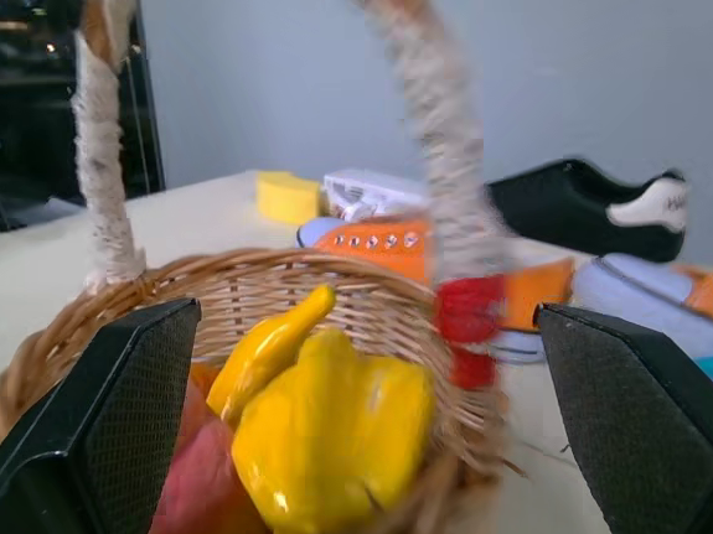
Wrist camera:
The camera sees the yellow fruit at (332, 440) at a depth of 155 millimetres.
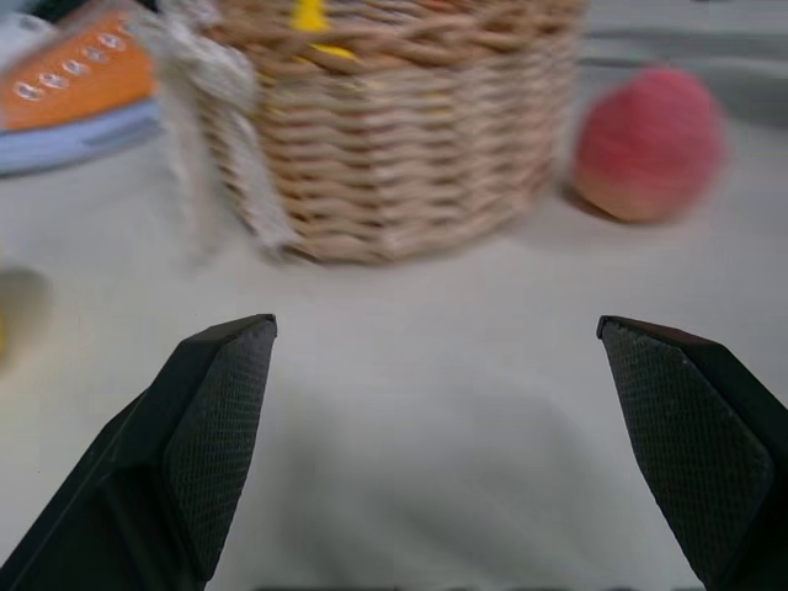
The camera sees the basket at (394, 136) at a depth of 187 millimetres.
